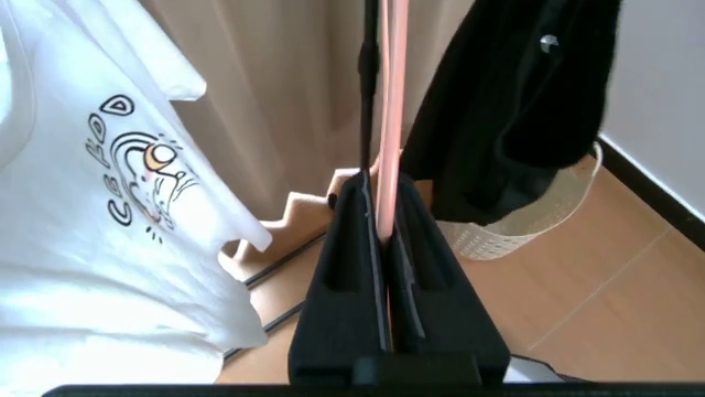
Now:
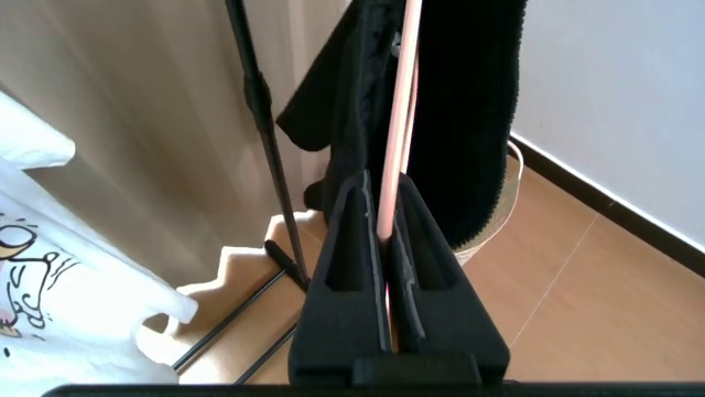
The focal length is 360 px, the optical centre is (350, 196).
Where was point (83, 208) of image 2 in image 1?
[199, 139]
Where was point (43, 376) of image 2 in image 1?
[177, 264]
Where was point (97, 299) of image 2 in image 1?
[203, 216]
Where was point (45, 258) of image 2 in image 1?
[176, 175]
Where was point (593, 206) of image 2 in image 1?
[667, 218]
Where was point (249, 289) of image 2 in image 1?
[309, 234]
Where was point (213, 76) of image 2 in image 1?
[319, 35]
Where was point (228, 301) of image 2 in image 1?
[291, 241]
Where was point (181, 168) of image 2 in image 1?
[274, 115]
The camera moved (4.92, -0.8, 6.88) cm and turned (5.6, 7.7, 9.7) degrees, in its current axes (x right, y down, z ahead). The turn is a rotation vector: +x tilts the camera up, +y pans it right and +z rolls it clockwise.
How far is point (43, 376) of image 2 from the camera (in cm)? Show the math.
Match in image 1: (177, 264)
Lens distortion: small
Corrected for the turn = (177, 264) rotated by (-5.6, -7.7, -9.7) degrees = (126, 344)
Shift in x = 126 - 43 = 83 px
Pixels from centre = 126 - 350 = -224 px
Depth = (focal length · move right - pixels from centre · move ahead) / shift = (360 · 4.92 - (-224) · 6.88) / 83 = (1771.2 - (-1541.12)) / 83 = 3312.32 / 83 = 39.9 cm
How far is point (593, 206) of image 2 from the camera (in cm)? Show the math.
Match in image 1: (667, 218)
Lens distortion: small
Corrected for the turn = (667, 218) rotated by (-5.6, -7.7, -9.7) degrees = (593, 205)
Shift in y = 205 - 206 = -1 px, too small to triangulate
Depth ≈ 132.7 cm
